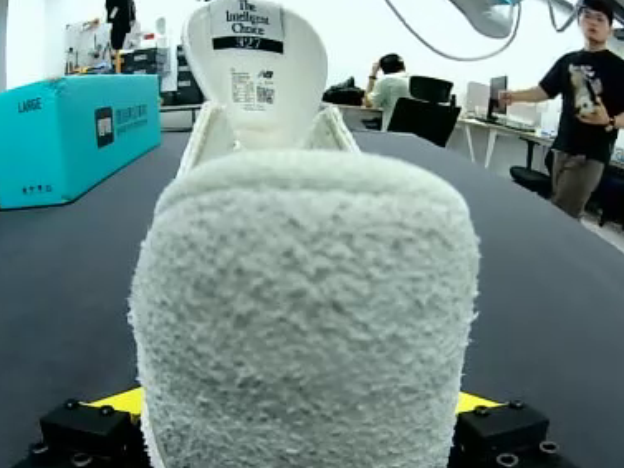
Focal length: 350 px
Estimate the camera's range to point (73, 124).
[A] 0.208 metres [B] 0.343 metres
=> B
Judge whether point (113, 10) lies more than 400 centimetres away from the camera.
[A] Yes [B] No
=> B
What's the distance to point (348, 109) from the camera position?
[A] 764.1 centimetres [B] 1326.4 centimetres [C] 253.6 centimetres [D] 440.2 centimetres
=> C
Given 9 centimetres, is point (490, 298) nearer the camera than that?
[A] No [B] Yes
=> A
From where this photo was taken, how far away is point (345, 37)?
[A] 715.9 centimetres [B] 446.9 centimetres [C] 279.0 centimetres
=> C
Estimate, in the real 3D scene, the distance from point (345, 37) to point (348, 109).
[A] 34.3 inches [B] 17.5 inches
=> A
